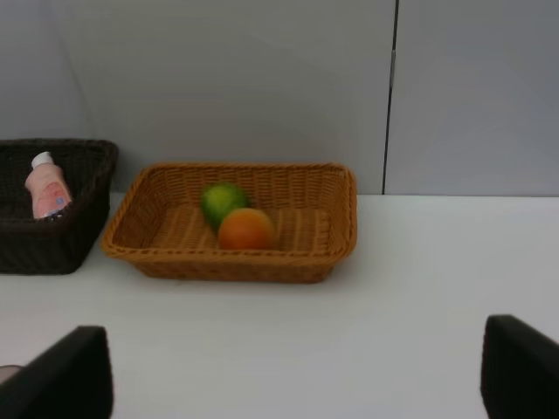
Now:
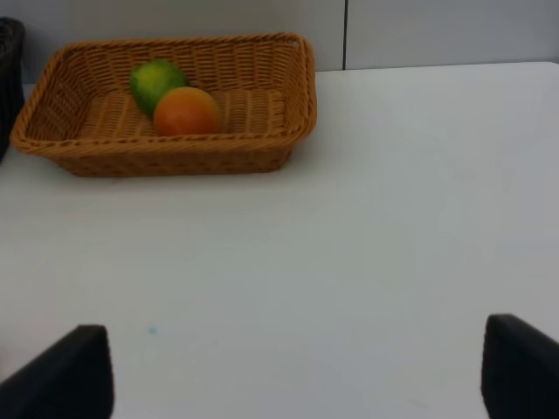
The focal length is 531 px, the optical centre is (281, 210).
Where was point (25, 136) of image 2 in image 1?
[112, 242]
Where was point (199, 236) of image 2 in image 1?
[248, 338]
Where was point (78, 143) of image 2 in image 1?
[155, 252]
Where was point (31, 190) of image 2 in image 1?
[110, 287]
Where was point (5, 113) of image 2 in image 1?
[96, 220]
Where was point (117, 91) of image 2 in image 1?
[188, 203]
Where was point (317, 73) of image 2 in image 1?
[359, 198]
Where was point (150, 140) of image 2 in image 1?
[214, 253]
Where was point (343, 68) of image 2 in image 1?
[383, 192]
